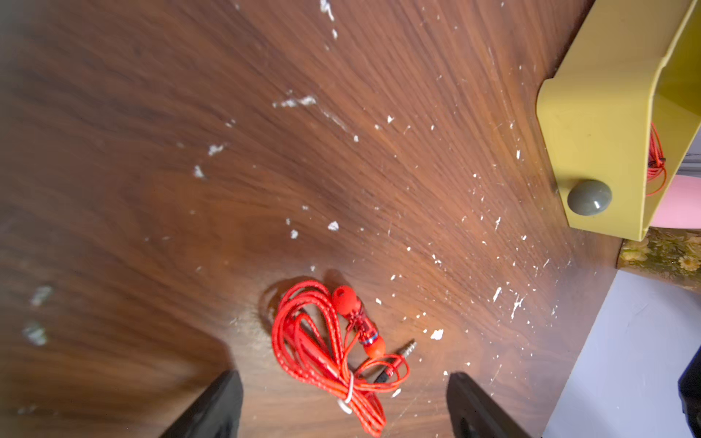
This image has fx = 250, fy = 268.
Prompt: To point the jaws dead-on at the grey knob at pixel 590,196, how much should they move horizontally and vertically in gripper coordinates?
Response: right by 201 millimetres / up by 24 millimetres

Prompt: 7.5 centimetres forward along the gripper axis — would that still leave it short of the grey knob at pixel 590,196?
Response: yes

